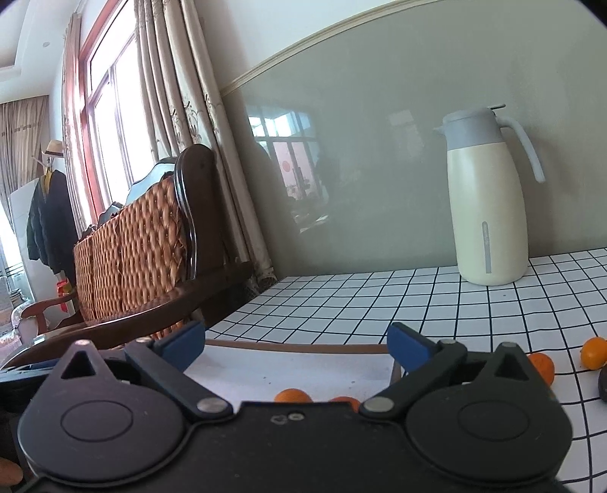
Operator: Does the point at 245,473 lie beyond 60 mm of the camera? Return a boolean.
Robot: False
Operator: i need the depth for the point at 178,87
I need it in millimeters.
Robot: About 685 mm
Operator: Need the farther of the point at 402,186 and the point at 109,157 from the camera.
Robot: The point at 109,157
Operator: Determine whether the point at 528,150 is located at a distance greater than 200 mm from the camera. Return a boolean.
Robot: True
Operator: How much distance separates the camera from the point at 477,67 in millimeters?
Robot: About 362 mm
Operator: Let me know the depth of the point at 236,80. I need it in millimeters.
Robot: About 652 mm
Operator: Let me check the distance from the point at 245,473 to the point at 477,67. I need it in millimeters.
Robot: About 617 mm
